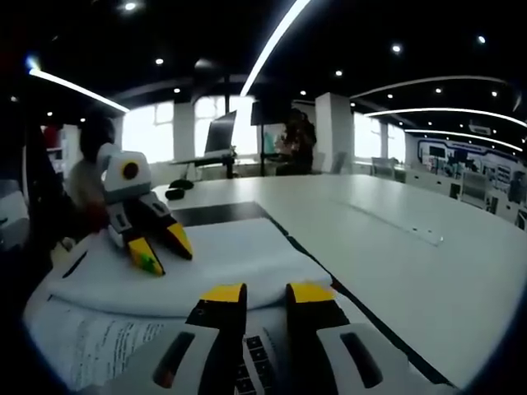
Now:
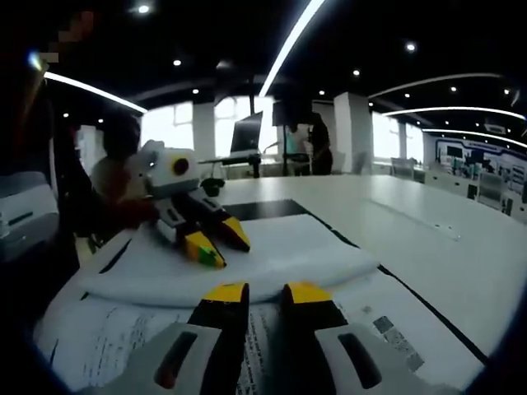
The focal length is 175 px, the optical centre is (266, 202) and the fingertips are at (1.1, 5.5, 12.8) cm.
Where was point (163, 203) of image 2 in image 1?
[114, 208]
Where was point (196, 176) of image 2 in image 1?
[148, 180]
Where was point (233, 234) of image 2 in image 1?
[176, 240]
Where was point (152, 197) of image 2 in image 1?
[105, 202]
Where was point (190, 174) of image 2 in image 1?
[140, 179]
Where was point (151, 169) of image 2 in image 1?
[105, 173]
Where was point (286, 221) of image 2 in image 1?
[242, 226]
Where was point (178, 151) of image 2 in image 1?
[129, 155]
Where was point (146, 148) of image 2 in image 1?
[103, 152]
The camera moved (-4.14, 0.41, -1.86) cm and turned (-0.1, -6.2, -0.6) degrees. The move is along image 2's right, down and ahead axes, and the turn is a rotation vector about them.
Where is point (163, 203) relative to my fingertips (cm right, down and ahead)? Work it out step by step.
Match in image 1: (114, 208)
Lens distortion: too large to triangulate
Estimated depth ≈ 20.8 cm
Right of the camera ≈ -14.0 cm
Down from the camera ≈ 0.2 cm
Offset = (right, down, depth) − fingertips = (-14.0, 0.2, 20.8) − (1.1, 5.5, 12.8) = (-15.1, -5.3, 8.0) cm
Would the fingertips close on that exact spot? no
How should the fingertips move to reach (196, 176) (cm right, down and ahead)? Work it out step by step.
Match in image 1: (148, 180)
Lens distortion: too large to triangulate
Estimated depth ≈ 24.2 cm
Right of the camera ≈ -10.4 cm
Down from the camera ≈ -3.9 cm
Offset = (right, down, depth) − fingertips = (-10.4, -3.9, 24.2) − (1.1, 5.5, 12.8) = (-11.5, -9.4, 11.4) cm
Would the fingertips close on that exact spot? no
